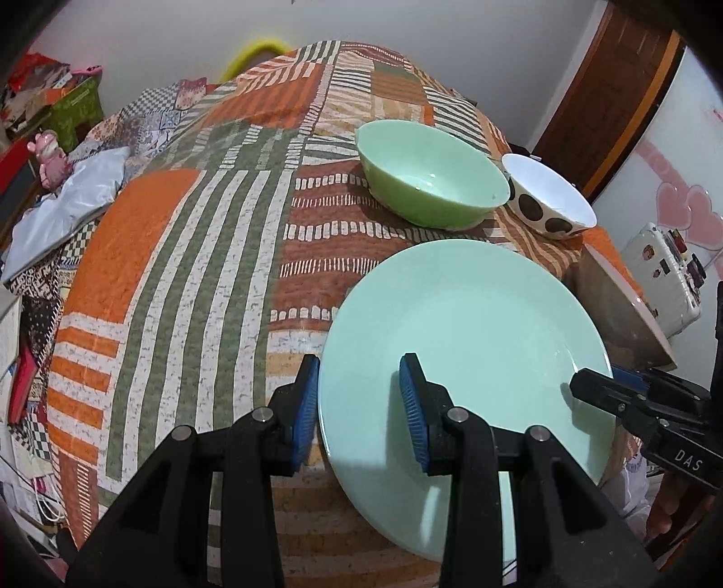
Prompt: how far the patterned tablecloth at <181, 272> from point <294, 131>
(Unit: inches)
Answer 'missing' if you can't see it.
Response: 9.9 inches

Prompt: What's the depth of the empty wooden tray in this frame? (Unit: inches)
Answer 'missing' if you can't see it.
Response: missing

Prompt: How far into the scene is point <427, 178>, counting from the camera? (Unit: inches)
Response: 10.4 inches

Prompt: Do you have the green bowl in sight?
Response: yep

